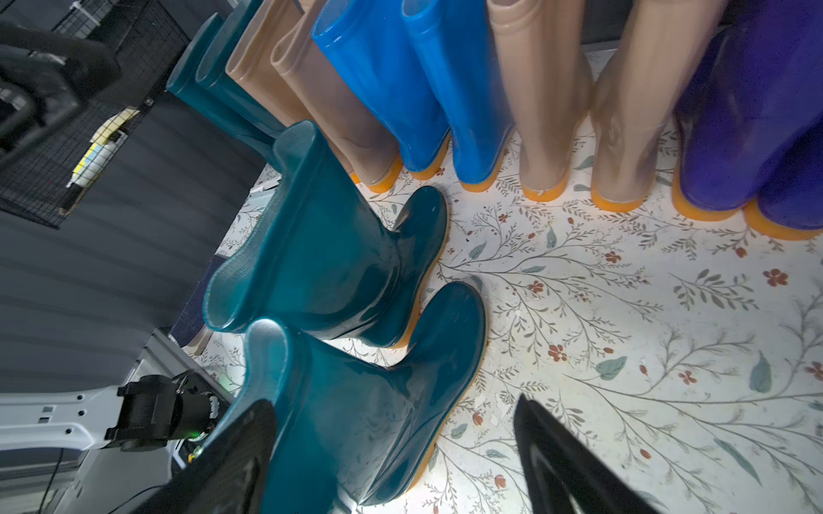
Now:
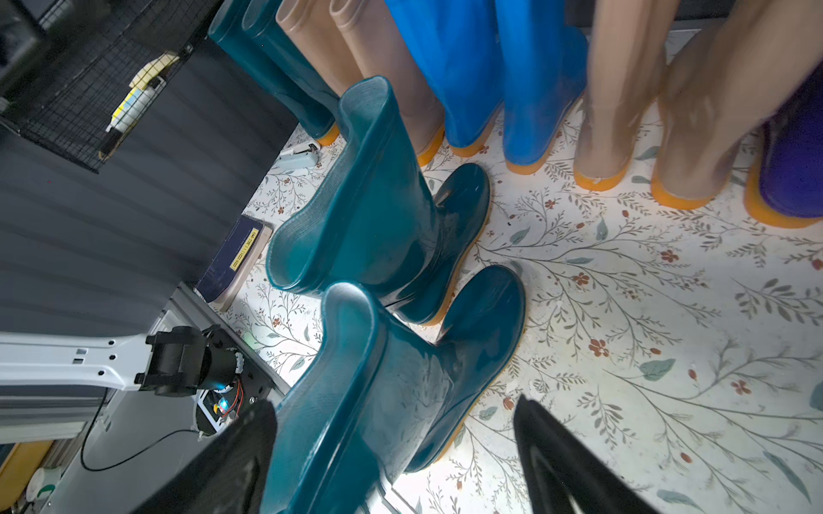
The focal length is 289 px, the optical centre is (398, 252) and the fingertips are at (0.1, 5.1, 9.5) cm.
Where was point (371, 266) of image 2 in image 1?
[318, 296]
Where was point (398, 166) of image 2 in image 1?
[336, 198]
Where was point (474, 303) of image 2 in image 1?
[435, 321]
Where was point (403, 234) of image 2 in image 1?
[353, 262]
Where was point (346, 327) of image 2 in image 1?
[276, 361]
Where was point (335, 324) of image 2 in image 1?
[263, 359]
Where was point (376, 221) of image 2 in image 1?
[316, 252]
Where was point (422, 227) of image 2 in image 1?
[378, 252]
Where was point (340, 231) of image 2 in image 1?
[273, 267]
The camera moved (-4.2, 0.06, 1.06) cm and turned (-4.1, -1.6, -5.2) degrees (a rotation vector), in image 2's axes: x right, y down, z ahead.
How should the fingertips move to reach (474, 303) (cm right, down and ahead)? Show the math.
In image 1: (435, 321)
Lens distortion: small
With the camera's turn undone = (435, 321) rotated by (4.1, 1.6, 5.2) degrees = (437, 303)
Shift in x = 437 - 474 = -37 px
Pixels from centre = 437 - 398 = 39 px
Depth = (focal length × move right - pixels from centre × move ahead) / shift = (289 × (-4.2) - 39 × 1.06) / (-37) = (-1213.8 - 41.34) / (-37) = -1255.14 / (-37) = 33.9 cm
Right of the camera ≈ 8.9 cm
Down from the camera ≈ 5.7 cm
From the fingertips = (right, down, depth) - fingertips = (8.9, 5.7, 33.9) - (0.1, 5.1, 9.5) = (8.8, 0.6, 24.4) cm
Would the fingertips close on that exact spot? no
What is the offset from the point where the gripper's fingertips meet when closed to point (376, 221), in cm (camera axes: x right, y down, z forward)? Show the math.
In image 1: (316, 252)
Lens distortion: small
With the camera's turn undone = (316, 252) rotated by (4.1, 1.6, 5.2) degrees = (326, 224)
Shift in x = 326 - 376 = -50 px
Pixels from centre = 326 - 398 = -72 px
Depth = (focal length × move right - pixels from centre × move ahead) / shift = (289 × (-4.2) - (-72) × 1.06) / (-50) = (-1213.8 - (-76.32)) / (-50) = -1137.48 / (-50) = 22.7 cm
Right of the camera ≈ -1.7 cm
Down from the camera ≈ -2.2 cm
From the fingertips = (right, down, depth) - fingertips = (-1.7, -2.2, 22.7) - (0.1, 5.1, 9.5) = (-1.8, -7.3, 13.2) cm
Would the fingertips close on that exact spot? no
